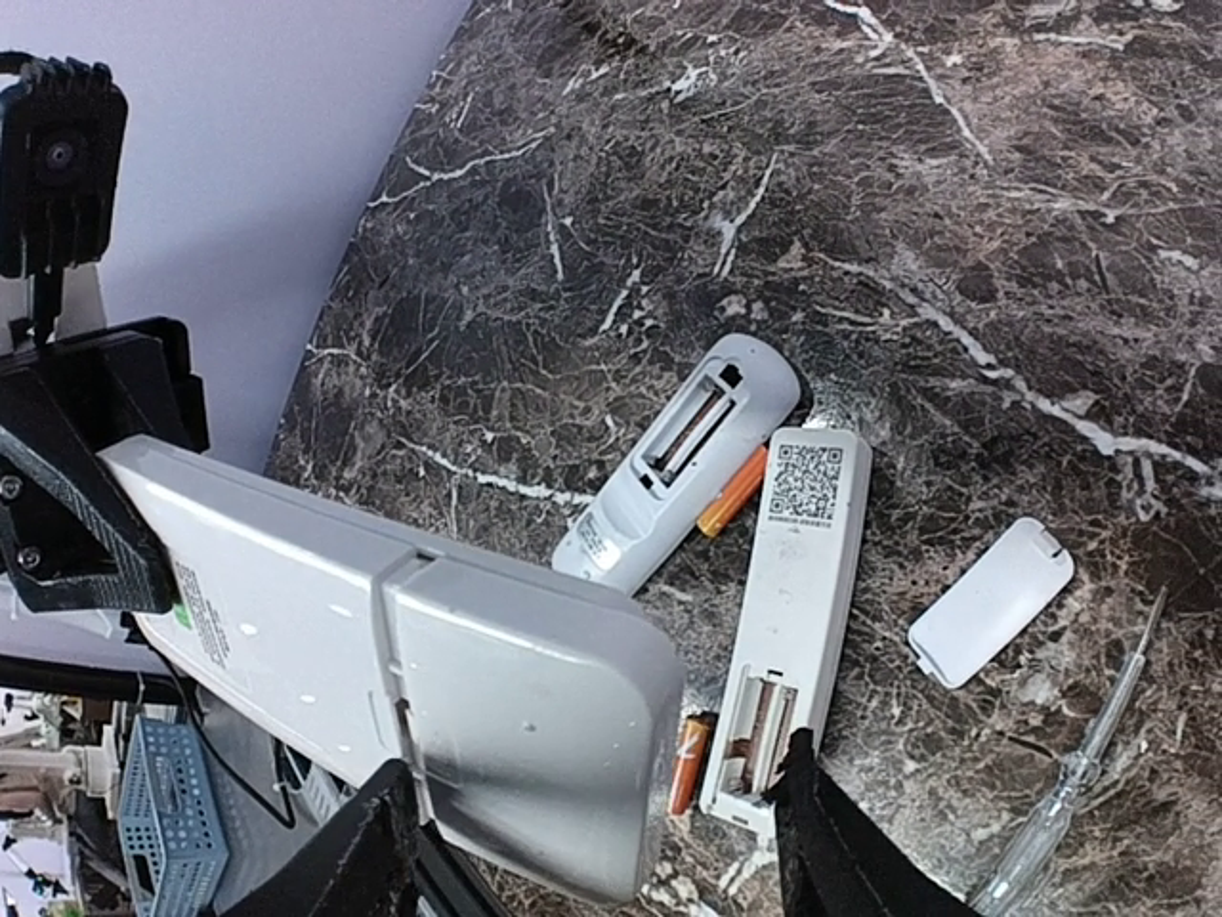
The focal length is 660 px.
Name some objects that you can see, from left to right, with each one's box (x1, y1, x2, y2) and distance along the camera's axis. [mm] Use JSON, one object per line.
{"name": "blue plastic basket", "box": [118, 716, 229, 917], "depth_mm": 524}
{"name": "orange battery", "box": [670, 713, 716, 816], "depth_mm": 242}
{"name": "orange battery", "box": [697, 447, 768, 539], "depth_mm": 255}
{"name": "white battery cover", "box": [907, 518, 1075, 690], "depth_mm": 179}
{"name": "clear screwdriver", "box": [970, 586, 1167, 917], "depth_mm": 148}

